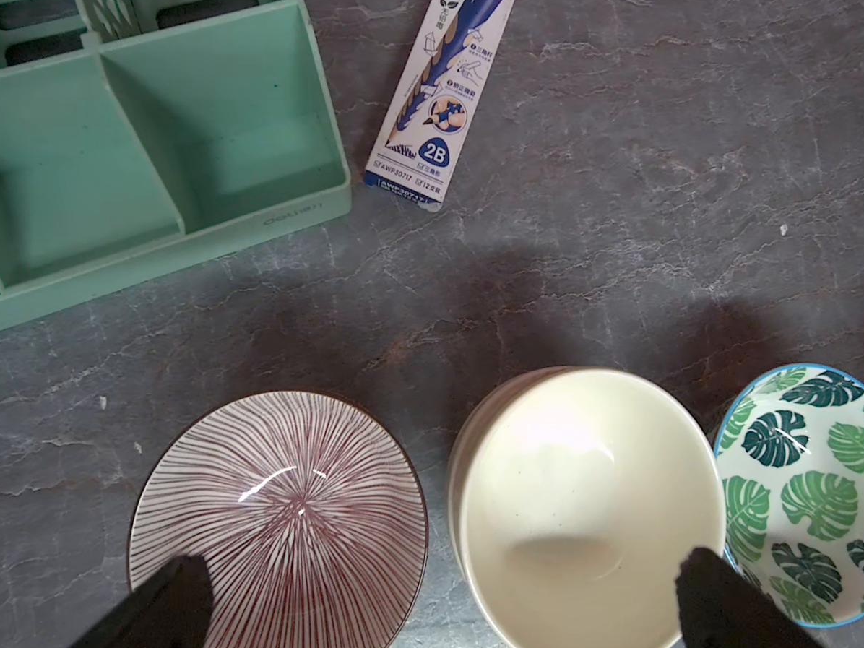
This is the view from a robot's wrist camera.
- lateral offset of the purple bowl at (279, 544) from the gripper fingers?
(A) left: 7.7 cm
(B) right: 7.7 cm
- A
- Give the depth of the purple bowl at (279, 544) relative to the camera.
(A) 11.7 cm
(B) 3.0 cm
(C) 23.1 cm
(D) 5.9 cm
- C
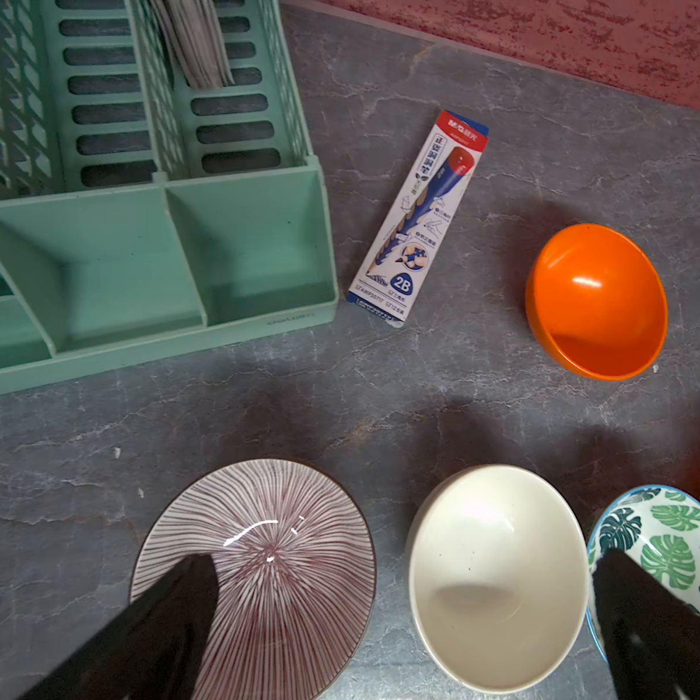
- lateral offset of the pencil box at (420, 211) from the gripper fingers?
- right: 1.4 cm
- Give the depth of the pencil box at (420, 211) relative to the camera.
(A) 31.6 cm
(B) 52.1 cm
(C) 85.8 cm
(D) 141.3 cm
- A
